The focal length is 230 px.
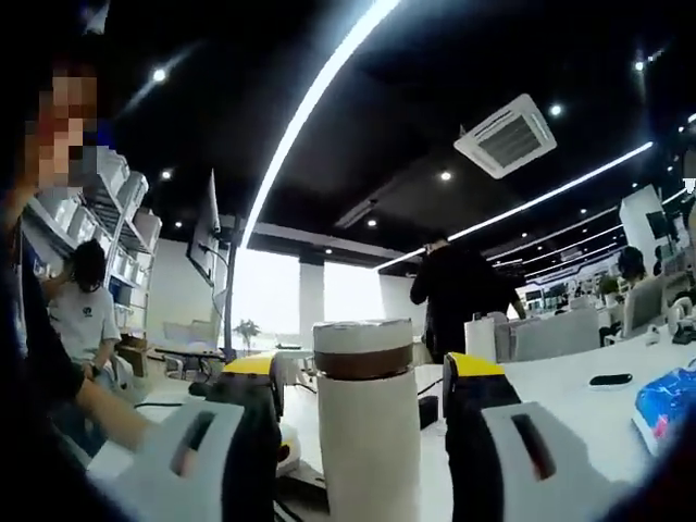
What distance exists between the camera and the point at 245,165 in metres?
2.508

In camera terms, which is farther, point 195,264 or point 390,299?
point 390,299

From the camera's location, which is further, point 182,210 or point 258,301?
point 258,301

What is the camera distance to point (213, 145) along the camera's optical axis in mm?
2102

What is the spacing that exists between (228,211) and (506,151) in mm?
4067

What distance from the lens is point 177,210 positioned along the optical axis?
3.071 metres

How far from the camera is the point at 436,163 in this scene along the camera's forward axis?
2.692 meters

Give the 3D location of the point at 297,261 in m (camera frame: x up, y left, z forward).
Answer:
(-0.166, 1.372, 4.901)

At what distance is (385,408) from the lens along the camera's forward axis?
0.097 metres

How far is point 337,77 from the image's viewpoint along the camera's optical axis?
162.3 cm

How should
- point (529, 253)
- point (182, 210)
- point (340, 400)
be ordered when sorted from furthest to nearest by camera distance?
point (529, 253)
point (182, 210)
point (340, 400)

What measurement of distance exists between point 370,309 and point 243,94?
4.975 m

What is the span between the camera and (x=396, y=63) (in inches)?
58.15

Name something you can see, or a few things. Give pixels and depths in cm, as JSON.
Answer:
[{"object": "white lid", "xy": [362, 335], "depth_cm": 10.9}]

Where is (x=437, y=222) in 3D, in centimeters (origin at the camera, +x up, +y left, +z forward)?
(58.9, -144.6, 409.1)

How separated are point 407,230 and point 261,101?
11.197 feet

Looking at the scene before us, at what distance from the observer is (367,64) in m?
1.499

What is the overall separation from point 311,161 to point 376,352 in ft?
9.502
